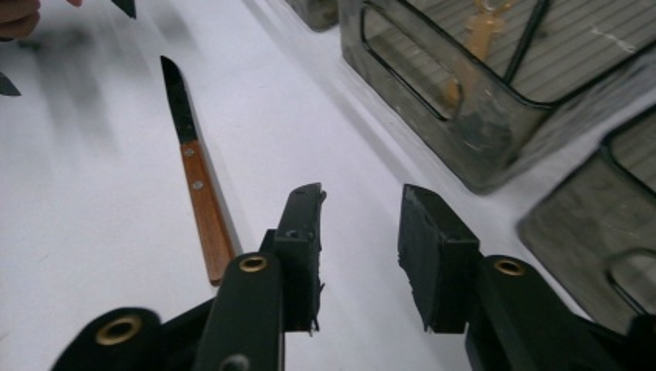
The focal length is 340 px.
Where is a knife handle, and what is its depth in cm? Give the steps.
Location: (211, 221)
Edge pixels: (196, 215), (220, 209)
Size in the image = √((220 - 196)² + (215 - 209)²) = 25 px
Actual size ≈ 1.4 cm
Distance = focal length · actual size / size in the image = 340 · 1.4 / 25 = 19.0 cm
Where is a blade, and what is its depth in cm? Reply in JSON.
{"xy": [177, 90], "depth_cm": 25.2}
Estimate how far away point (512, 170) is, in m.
0.174
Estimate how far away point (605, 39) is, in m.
0.236
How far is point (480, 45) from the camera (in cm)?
24.2
